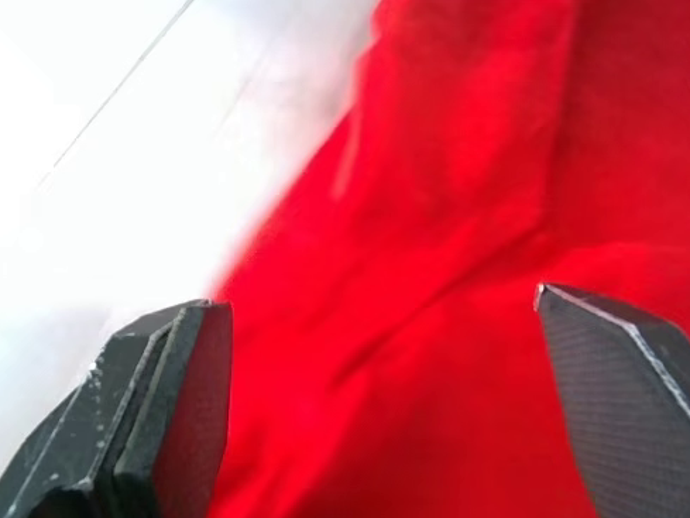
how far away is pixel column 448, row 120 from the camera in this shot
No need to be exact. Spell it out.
seventeen centimetres

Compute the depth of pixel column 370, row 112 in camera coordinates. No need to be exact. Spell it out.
seventeen centimetres

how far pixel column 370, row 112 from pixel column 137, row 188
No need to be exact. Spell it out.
seven centimetres

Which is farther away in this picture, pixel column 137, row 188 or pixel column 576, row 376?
pixel column 137, row 188

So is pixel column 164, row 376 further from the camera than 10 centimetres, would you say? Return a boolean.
false

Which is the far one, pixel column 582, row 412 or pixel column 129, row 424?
pixel column 582, row 412

